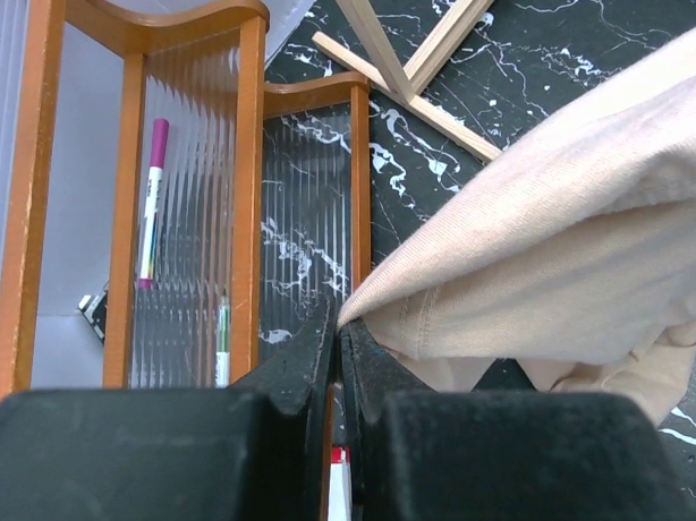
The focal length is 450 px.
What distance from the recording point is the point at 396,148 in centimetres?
46.2

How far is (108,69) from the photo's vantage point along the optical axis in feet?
1.39

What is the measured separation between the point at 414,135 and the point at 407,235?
0.10 metres

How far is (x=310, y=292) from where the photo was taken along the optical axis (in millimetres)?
476

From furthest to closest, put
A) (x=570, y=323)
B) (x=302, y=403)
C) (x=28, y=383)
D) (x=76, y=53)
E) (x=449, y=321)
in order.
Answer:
(x=76, y=53) → (x=28, y=383) → (x=570, y=323) → (x=449, y=321) → (x=302, y=403)

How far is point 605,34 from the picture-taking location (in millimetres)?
400

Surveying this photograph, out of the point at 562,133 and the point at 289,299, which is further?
the point at 289,299

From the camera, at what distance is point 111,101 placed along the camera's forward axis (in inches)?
17.40

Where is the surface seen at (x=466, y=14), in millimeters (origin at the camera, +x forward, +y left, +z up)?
(424, -114, 237)

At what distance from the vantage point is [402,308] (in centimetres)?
14.0

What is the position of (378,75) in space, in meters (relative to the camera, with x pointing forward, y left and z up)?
(0.452, -0.031, 0.189)

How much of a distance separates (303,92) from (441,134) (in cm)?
15.2

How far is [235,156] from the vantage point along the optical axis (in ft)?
1.13

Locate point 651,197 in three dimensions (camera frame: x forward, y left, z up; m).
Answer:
(0.128, -0.087, 0.018)

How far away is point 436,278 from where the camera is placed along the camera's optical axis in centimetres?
12.1

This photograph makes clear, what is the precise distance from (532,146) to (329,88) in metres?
0.37

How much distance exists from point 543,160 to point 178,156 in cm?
32.1

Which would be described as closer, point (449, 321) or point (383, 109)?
point (449, 321)

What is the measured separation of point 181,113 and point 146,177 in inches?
2.44

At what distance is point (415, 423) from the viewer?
0.106 feet

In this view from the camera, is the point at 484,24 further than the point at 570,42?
Yes

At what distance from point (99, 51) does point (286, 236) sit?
24.9 centimetres

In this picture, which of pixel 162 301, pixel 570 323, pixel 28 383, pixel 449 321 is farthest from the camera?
pixel 162 301
